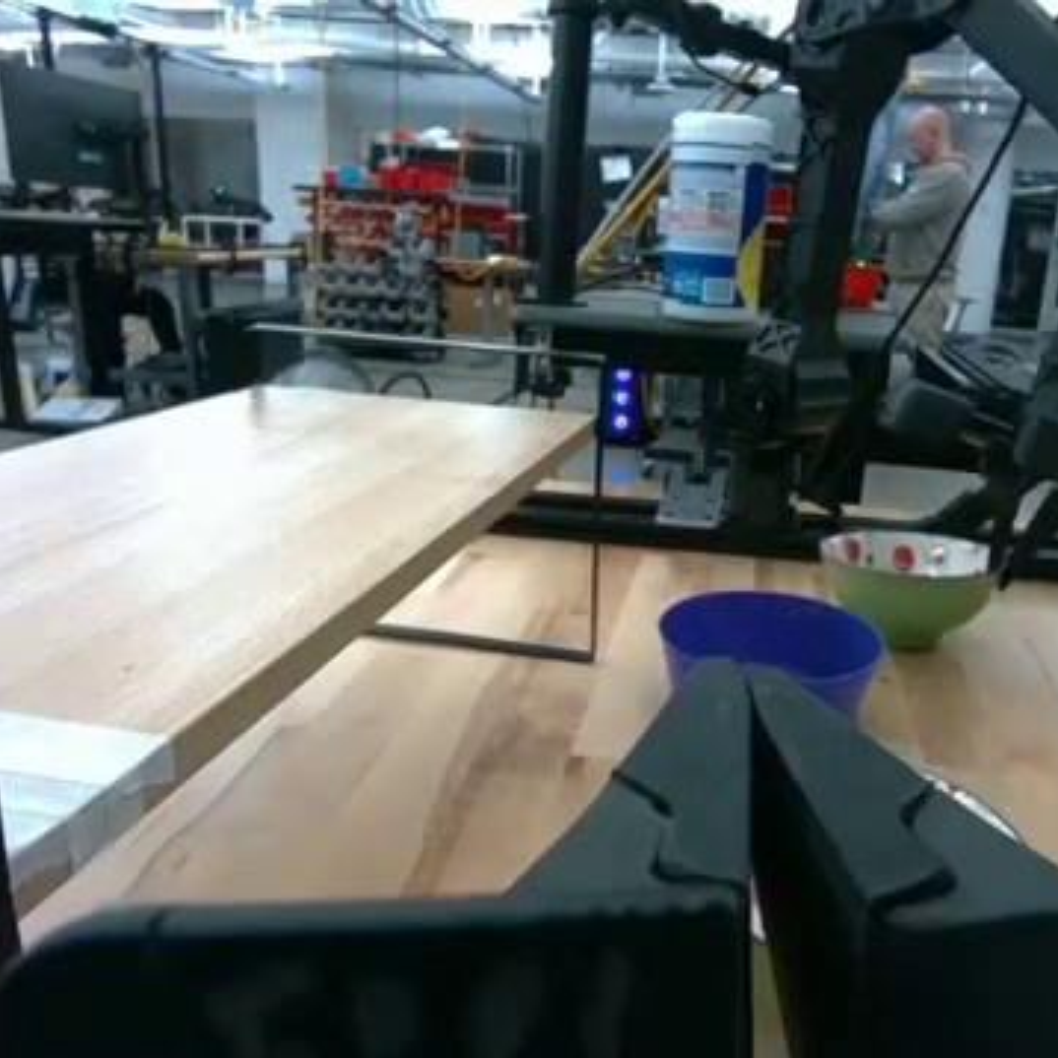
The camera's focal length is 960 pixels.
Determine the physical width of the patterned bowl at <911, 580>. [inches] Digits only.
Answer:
3.9
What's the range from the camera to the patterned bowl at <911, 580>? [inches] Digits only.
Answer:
23.5
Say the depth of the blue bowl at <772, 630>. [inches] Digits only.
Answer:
22.0
